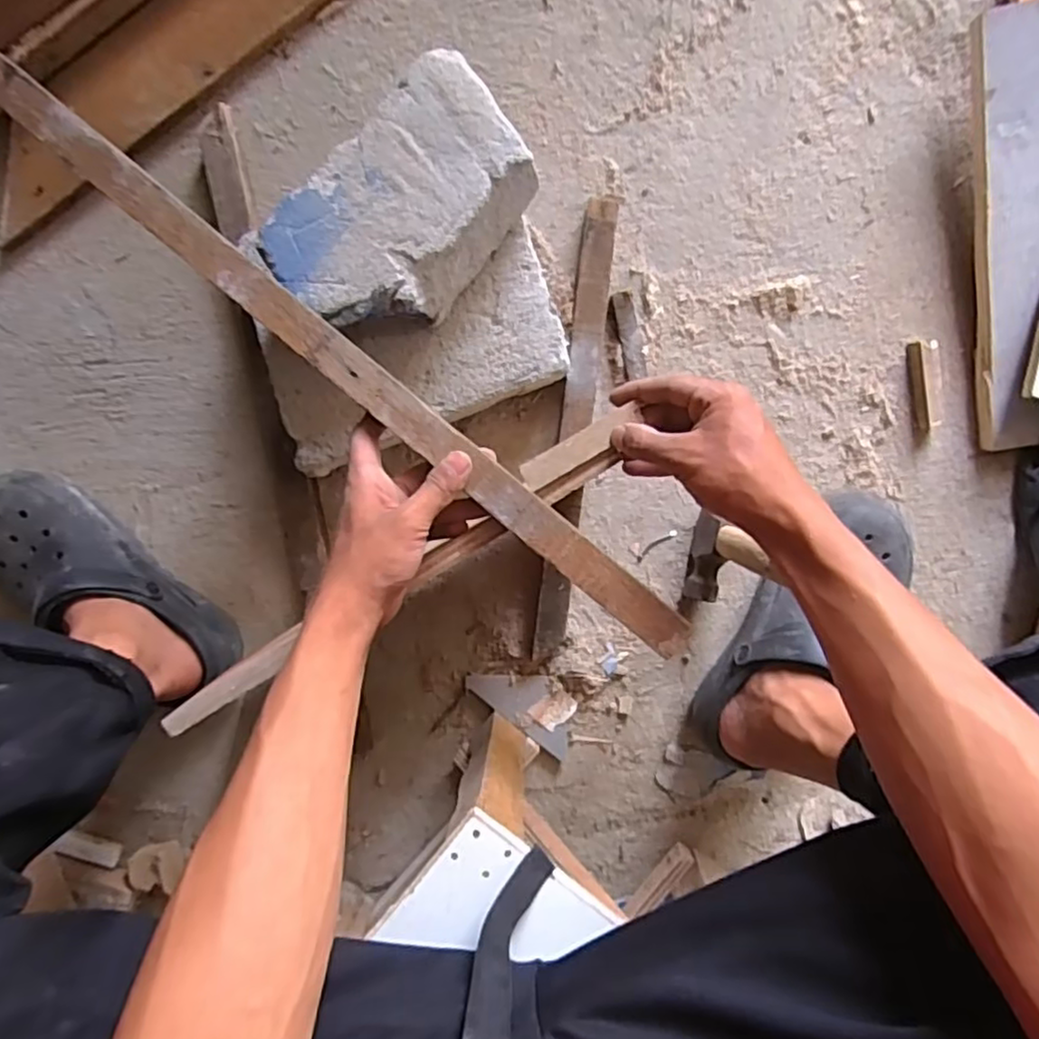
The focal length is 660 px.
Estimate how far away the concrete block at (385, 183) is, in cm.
50.6
